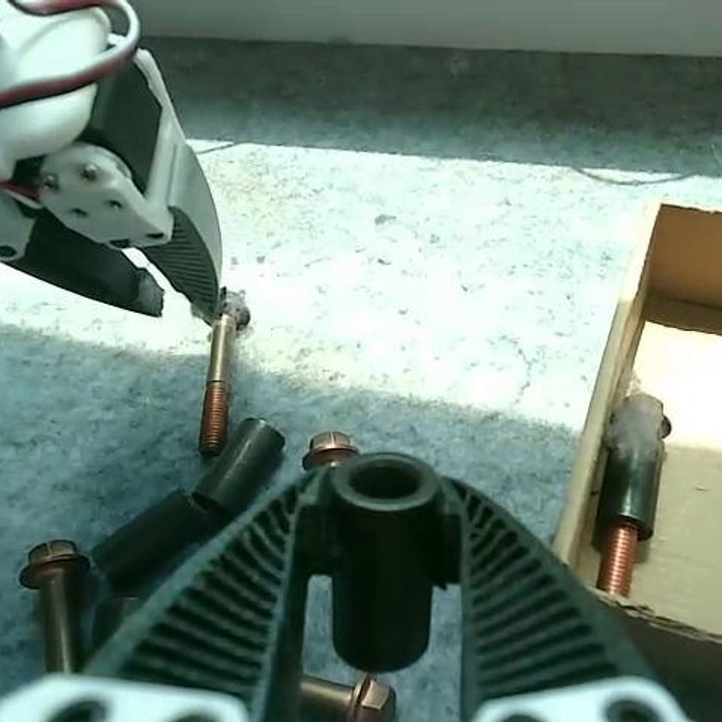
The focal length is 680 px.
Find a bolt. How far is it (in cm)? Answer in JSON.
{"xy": [57, 570], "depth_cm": 22.0}
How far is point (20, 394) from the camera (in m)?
0.282
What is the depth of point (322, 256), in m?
0.323
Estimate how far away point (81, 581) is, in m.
0.228
